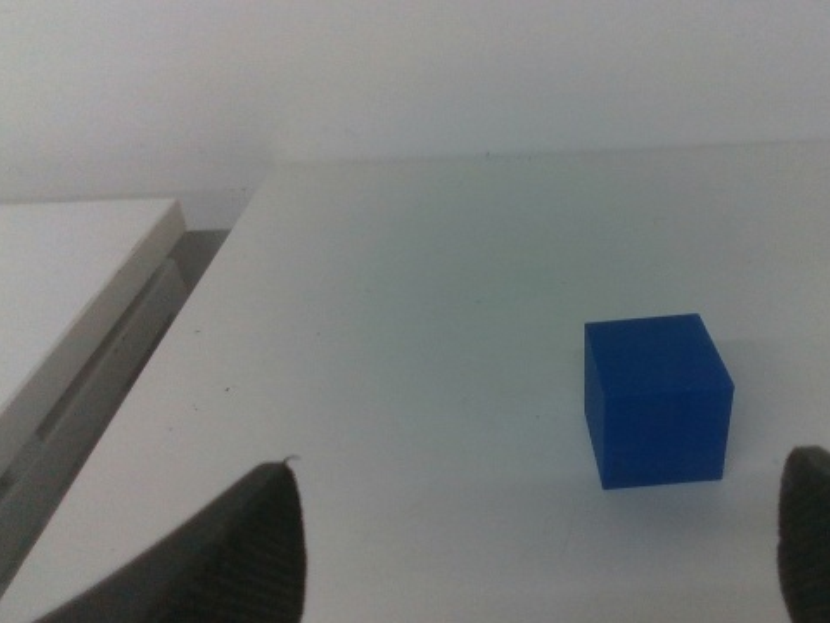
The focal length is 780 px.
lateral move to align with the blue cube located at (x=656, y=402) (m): right: 0.05
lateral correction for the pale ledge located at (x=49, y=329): left
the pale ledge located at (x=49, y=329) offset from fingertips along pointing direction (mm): 301
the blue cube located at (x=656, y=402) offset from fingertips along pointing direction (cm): 16
